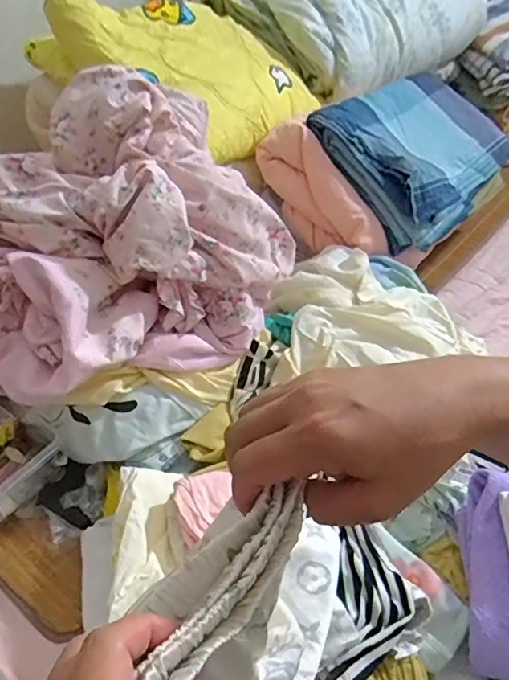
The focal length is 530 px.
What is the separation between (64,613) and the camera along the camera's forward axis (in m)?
0.599

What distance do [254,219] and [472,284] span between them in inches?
23.11

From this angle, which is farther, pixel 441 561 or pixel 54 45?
pixel 54 45

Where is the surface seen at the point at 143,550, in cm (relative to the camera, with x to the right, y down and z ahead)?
(-12.7, 24.2, 57.7)

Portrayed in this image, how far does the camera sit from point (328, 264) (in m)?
0.910

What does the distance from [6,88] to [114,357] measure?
0.754 meters

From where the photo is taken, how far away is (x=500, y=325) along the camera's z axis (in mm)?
1012

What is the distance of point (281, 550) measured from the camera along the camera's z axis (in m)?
0.246

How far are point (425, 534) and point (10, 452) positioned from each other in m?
0.561

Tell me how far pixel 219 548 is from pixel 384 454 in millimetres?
90

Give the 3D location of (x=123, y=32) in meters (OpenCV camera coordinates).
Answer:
(-0.204, -0.466, 0.926)

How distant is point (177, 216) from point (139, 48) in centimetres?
42.9

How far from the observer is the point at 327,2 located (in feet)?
3.705

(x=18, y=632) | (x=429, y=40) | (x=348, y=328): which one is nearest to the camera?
(x=18, y=632)

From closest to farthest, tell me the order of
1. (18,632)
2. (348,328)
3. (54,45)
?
(18,632)
(348,328)
(54,45)

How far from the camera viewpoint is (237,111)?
95.4 cm

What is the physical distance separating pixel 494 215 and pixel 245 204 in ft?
2.661

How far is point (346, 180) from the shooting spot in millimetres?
945

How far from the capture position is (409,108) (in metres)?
1.089

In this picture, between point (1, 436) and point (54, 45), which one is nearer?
point (1, 436)

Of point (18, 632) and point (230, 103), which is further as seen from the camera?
point (230, 103)

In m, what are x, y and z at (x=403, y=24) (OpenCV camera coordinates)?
(0.299, -0.613, 1.180)

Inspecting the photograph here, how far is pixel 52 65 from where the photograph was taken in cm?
94.4
